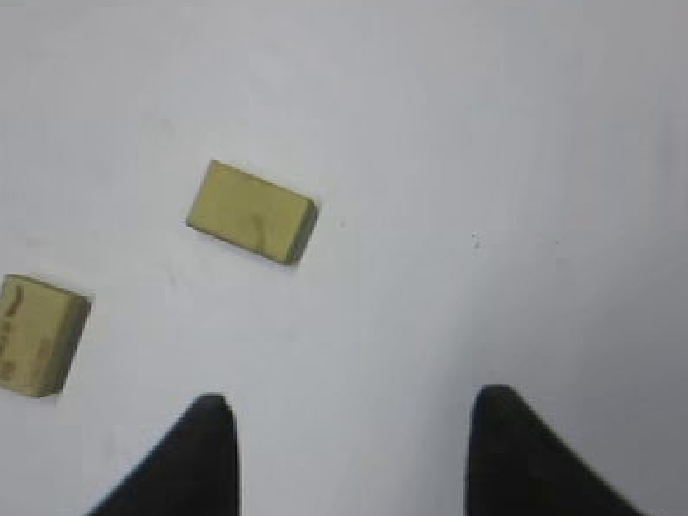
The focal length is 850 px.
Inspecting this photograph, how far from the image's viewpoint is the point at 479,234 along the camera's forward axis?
0.853 ft

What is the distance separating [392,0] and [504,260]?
89 millimetres

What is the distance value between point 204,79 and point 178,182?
34mm

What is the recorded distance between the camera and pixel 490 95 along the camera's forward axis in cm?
26.6

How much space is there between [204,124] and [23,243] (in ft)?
0.220

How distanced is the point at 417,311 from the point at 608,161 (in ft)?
0.243

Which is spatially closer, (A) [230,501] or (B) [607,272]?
(A) [230,501]

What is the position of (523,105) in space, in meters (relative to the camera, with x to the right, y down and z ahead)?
(0.055, -0.047, 0.264)

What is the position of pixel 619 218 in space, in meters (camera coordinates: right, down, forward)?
(0.083, -0.012, 0.258)

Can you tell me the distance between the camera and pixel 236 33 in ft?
0.899

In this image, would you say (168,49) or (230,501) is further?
(168,49)

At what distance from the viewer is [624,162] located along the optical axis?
0.260 meters

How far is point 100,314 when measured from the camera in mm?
265

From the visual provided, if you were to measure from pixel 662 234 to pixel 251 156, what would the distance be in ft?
0.419

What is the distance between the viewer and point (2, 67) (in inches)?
10.92

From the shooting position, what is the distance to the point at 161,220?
0.267 meters

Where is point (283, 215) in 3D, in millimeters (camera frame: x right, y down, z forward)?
(-18, -13, 254)

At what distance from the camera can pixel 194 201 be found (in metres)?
0.257

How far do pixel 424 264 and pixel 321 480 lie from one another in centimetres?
7.2

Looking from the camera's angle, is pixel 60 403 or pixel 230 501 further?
pixel 60 403

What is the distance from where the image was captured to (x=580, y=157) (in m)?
0.261
